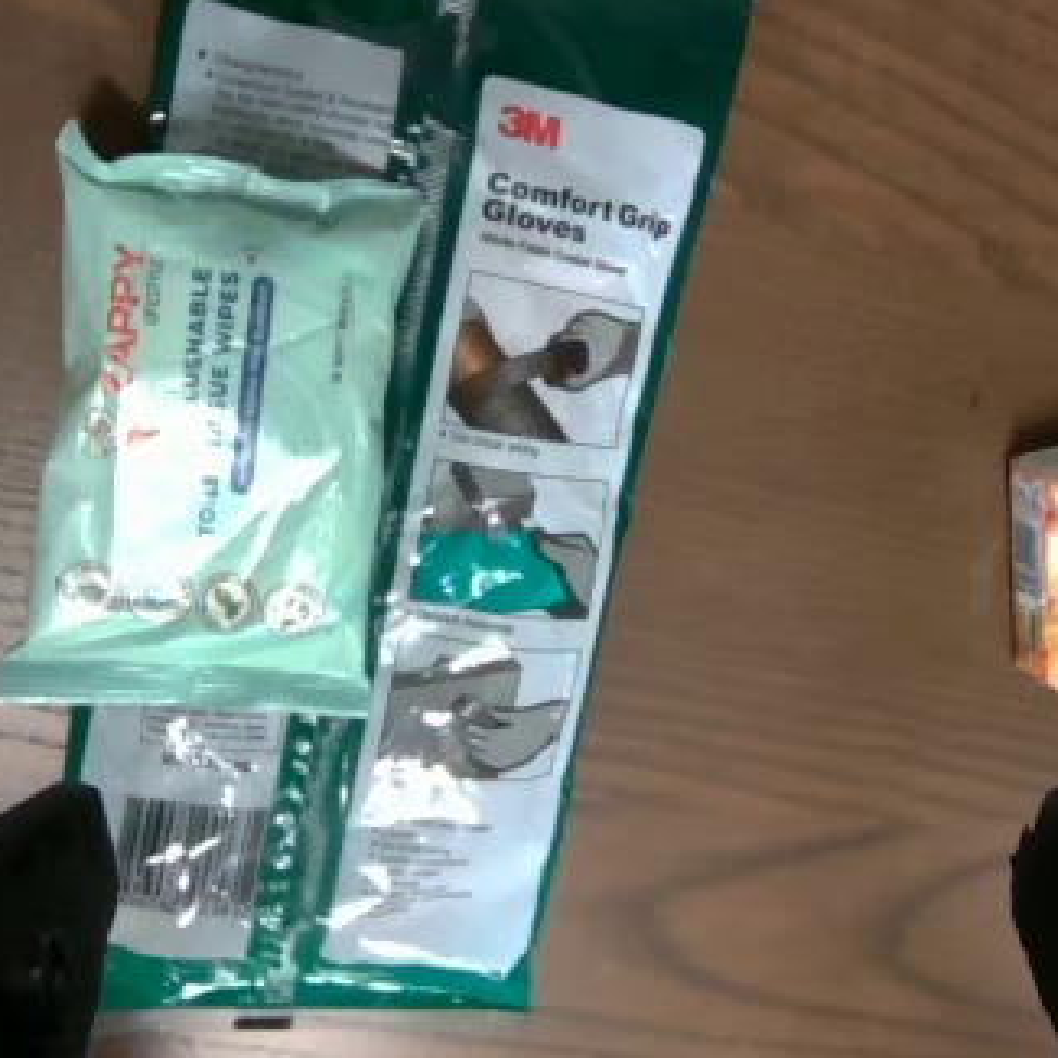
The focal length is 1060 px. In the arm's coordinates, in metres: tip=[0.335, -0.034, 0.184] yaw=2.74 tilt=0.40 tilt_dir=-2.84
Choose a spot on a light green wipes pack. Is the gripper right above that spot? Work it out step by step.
Light green wipes pack: pixel (236, 265)
Going straight down, the gripper lands at: (347, 486)
Gap right in the picture ~ -0.022 m
Gap up in the picture ~ 0.050 m
Picture right, in the arm's axes = (cos(yaw), sin(yaw)) = (cos(2.74), sin(2.74)) = (-0.920, 0.391)
Picture up, in the arm's axes = (-sin(yaw), cos(yaw)) = (-0.391, -0.920)
Move = gap right * picture right + gap up * picture up = -0.022 * (-0.920, 0.391) + 0.050 * (-0.391, -0.920) = (0.001, -0.055) m
New position = tip + move = (0.335, -0.034) + (0.001, -0.055) = (0.336, -0.089) m
Length of the move = sqrt(0.001**2 + (-0.055)**2) = 0.055 m
Lined up (within 0.02 m)? 0.055 >= 0.02, so no
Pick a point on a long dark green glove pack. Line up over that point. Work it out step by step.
Long dark green glove pack: pixel (467, 43)
Going straight down, the gripper lands at: (347, 486)
Gap right in the picture ~ 0.033 m
Gap up in the picture ~ 0.101 m
Picture right, in the arm's axes = (cos(yaw), sin(yaw)) = (cos(2.74), sin(2.74)) = (-0.920, 0.391)
Picture up, in the arm's axes = (-sin(yaw), cos(yaw)) = (-0.391, -0.920)
Move = gap right * picture right + gap up * picture up = 0.033 * (-0.920, 0.391) + 0.101 * (-0.391, -0.920) = (-0.070, -0.080) m
New position = tip + move = (0.335, -0.034) + (-0.070, -0.080) = (0.265, -0.114) m
Length of the move = sqrt((-0.070)**2 + (-0.080)**2) = 0.106 m
Lined up to begin with (within 0.02 m)? 0.106 >= 0.02, so no
